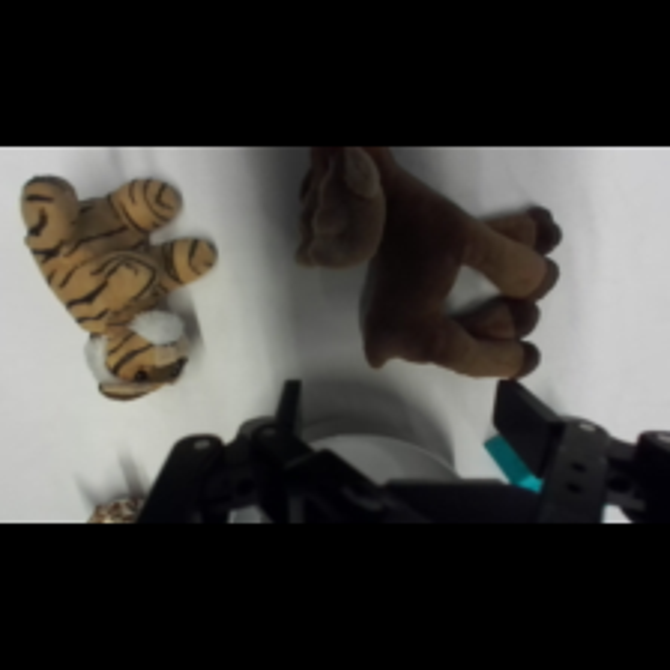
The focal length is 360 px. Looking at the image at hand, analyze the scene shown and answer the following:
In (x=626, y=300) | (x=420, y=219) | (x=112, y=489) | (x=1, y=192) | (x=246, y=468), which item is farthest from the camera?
(x=112, y=489)

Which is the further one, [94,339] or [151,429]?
[151,429]

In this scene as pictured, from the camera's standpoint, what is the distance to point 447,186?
250 millimetres

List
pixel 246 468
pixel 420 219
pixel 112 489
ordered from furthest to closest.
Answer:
pixel 112 489, pixel 420 219, pixel 246 468

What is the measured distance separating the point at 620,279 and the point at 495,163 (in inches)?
5.14

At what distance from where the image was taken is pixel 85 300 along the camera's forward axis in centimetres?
20.8

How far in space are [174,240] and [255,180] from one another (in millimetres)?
68

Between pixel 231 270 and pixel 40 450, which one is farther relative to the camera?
pixel 40 450

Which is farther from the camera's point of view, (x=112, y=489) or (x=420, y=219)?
(x=112, y=489)

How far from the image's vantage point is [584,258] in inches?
10.43

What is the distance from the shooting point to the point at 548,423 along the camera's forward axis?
0.367 ft

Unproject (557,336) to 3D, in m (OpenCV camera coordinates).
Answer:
(0.171, -0.002, 0.280)

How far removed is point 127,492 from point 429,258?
0.306 metres

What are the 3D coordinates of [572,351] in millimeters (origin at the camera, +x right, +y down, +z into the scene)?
(185, 9, 283)

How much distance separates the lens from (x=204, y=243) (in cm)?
24.4

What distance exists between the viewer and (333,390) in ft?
0.940

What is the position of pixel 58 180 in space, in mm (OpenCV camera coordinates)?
(-139, -79, 181)

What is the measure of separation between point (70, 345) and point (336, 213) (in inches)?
8.81

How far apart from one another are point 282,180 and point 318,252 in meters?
0.074

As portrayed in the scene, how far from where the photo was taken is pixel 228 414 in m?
0.289

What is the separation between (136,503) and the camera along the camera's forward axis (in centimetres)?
29.6

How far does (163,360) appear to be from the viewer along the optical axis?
22.7 cm

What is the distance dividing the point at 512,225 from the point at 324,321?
0.478ft
